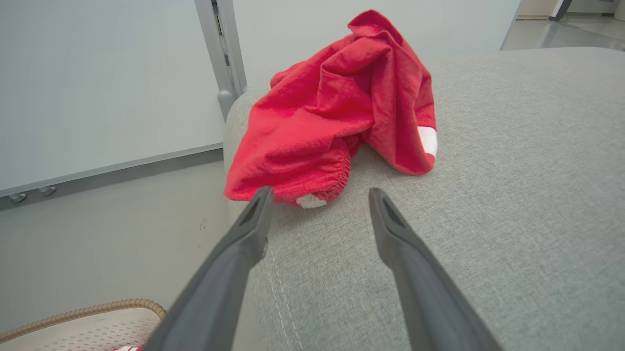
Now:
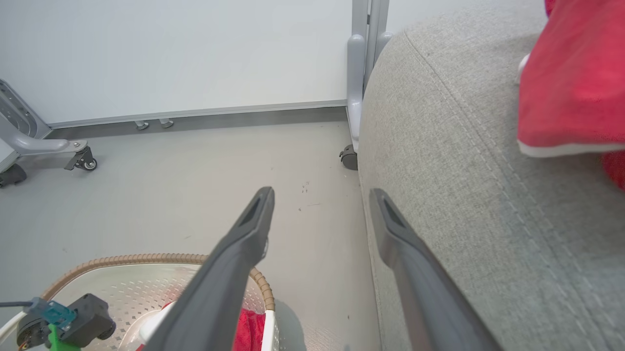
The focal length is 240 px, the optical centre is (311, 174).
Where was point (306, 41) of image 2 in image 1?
[181, 99]
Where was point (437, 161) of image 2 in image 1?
hidden
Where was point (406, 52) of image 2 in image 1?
[233, 120]
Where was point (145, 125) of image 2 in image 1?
[22, 196]
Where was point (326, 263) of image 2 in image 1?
hidden
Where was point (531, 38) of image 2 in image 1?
hidden
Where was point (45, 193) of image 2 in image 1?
out of view
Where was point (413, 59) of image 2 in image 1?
[235, 126]
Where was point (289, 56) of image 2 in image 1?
[167, 113]
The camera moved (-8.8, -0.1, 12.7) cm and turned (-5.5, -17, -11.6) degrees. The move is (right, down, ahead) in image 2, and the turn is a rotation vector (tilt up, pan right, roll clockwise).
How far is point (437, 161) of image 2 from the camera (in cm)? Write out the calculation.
Match in image 1: hidden, so can't triangulate
Depth ≈ 16.2 cm
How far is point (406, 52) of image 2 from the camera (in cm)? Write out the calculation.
Match in image 1: (233, 120)
Lens distortion: small
Corrected for the turn = (233, 120) rotated by (5.5, 17, 11.6) degrees = (320, 91)
Parallax in x = 320 - 406 = -86 px
Pixels from centre = 320 - 311 = 9 px
Depth = (focal length × move right - pixels from centre × move ahead) / parallax = (240 × (-8.8) - 9 × 12.7) / (-86) = (-2112 - 114.3) / (-86) = -2226.3 / (-86) = 25.9 cm
